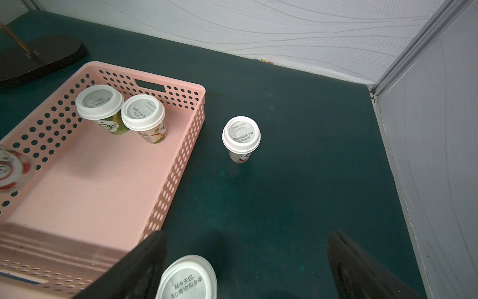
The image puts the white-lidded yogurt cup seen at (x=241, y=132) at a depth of 322 mm.
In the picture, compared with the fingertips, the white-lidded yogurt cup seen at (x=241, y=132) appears higher.
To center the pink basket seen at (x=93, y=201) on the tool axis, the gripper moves 268 mm to the left and 128 mm down.
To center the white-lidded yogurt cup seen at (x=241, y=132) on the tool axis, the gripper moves 4 mm to the left and 33 mm down.
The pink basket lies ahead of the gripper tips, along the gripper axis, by 161 mm.
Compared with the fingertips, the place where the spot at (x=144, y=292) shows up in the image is lower.
